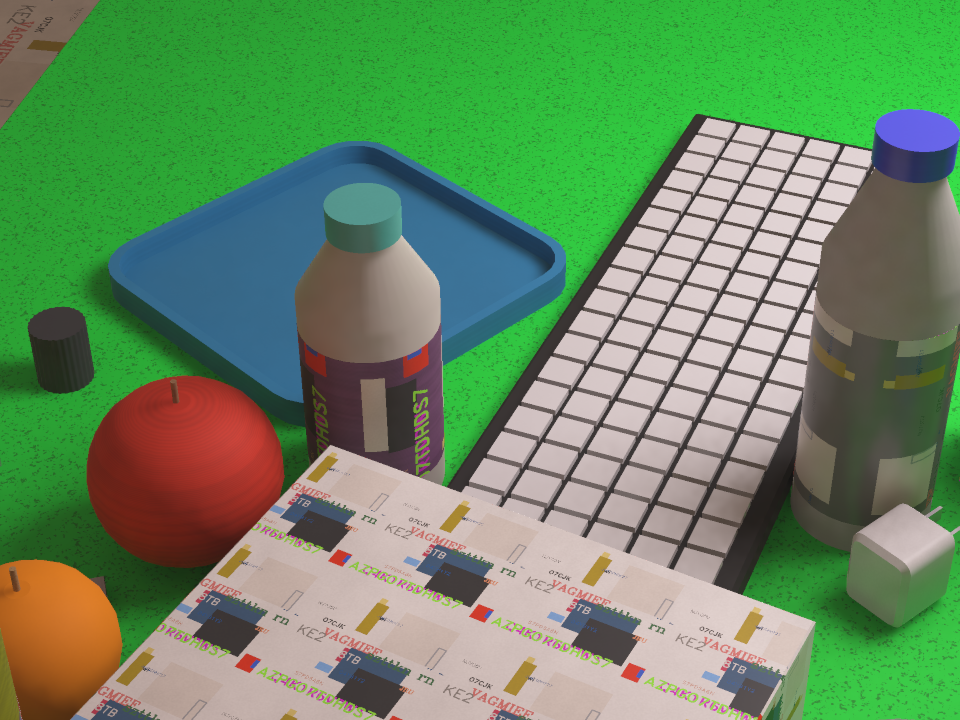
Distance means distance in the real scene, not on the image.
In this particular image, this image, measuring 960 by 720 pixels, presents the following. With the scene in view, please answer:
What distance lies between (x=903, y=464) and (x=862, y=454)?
0.02 meters

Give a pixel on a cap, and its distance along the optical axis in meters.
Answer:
(61,350), 0.834 meters

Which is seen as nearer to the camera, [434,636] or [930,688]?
[434,636]

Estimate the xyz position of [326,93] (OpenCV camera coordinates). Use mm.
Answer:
(-88, -152, 1064)

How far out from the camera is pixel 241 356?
864mm

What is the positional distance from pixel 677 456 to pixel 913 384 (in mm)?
119

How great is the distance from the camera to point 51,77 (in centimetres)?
108.1

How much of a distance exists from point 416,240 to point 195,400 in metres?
0.24

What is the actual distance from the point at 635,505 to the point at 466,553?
0.10 meters

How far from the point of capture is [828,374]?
720 mm

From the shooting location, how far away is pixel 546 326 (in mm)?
886

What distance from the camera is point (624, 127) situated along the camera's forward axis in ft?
3.38

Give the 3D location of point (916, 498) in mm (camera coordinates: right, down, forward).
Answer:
(175, 56, 749)

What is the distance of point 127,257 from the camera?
91.7cm

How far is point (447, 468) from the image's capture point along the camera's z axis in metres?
0.81

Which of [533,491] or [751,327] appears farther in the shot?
[751,327]

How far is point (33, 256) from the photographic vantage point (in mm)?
936

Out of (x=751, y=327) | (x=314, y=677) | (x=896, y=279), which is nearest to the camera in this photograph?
(x=314, y=677)

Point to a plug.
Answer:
(901, 563)
